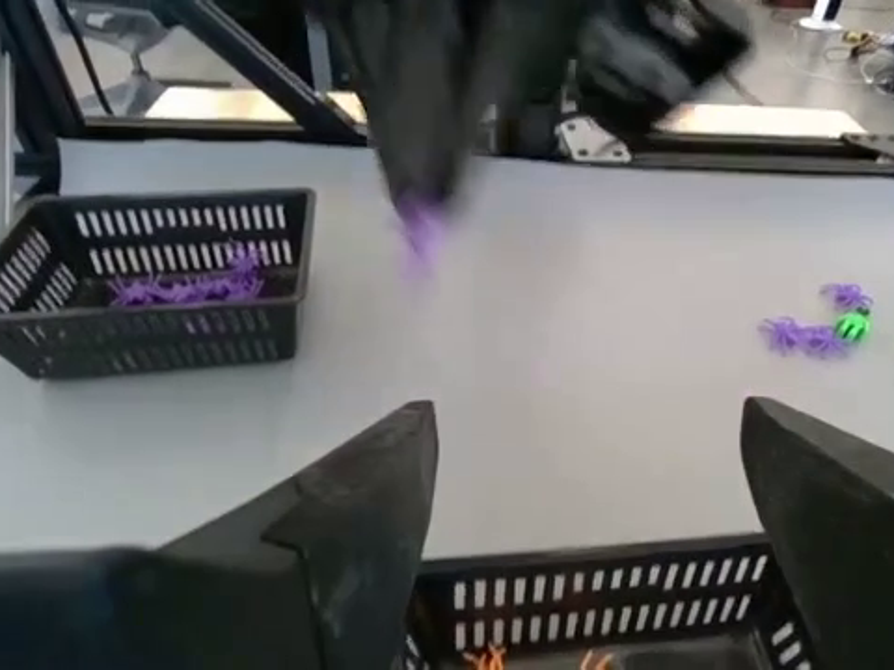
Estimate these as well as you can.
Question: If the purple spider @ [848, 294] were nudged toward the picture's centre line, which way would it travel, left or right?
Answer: left

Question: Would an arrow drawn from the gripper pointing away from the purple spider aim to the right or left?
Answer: left

